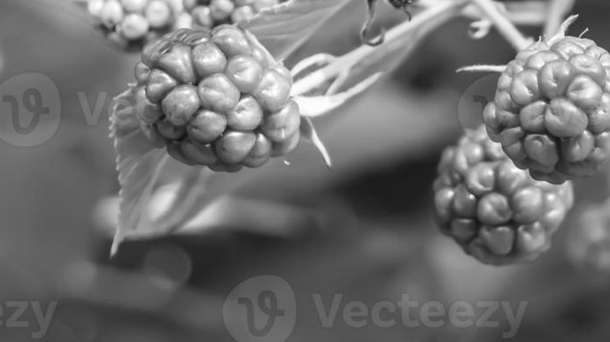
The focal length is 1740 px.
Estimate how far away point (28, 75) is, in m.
0.271
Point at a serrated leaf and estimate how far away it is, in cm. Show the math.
Position in the image: (150, 180)
Opposite edges: (116, 97), (171, 231)
Size in the image = √((171 - 116)² + (231 - 97)²) = 145 px
Physical size ≈ 1.6 cm
Distance = focal length · physical size / size in the image = 1740 · 1.6 / 145 = 19.2 cm
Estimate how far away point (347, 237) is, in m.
0.281
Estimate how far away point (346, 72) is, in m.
0.195
